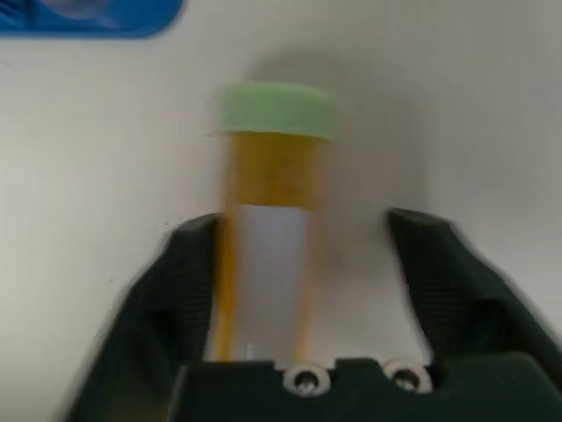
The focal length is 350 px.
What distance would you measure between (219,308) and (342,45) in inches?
3.37

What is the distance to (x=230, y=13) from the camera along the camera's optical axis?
108 mm

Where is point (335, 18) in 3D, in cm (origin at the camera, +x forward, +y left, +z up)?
(10.5, -1.8, 5.9)

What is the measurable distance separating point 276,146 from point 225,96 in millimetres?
18

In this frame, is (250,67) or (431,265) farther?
(250,67)

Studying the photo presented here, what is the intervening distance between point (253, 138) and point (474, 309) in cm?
6.3

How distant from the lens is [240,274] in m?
0.091

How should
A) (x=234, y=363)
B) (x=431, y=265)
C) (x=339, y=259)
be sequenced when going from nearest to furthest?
(x=234, y=363), (x=431, y=265), (x=339, y=259)

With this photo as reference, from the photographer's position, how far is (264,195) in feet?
0.296

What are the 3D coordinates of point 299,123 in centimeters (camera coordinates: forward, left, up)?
(8.4, -0.6, 2.1)

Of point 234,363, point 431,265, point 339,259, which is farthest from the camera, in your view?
point 339,259

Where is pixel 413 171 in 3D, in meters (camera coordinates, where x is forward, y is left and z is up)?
(0.104, -0.041, 0.012)

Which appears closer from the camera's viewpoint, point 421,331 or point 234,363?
point 234,363

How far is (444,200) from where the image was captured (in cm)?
10.4

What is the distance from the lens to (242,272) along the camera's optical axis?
3.58 inches

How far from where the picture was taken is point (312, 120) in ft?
0.281

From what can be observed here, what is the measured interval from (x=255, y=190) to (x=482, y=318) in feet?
0.191

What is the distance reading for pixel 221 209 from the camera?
113mm

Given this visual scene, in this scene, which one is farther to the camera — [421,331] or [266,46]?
[266,46]

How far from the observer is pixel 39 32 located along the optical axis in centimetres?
11.4

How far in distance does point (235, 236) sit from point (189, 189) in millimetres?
33

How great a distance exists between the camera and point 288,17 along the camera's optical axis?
106mm

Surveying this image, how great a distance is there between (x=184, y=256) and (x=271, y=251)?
0.023 metres
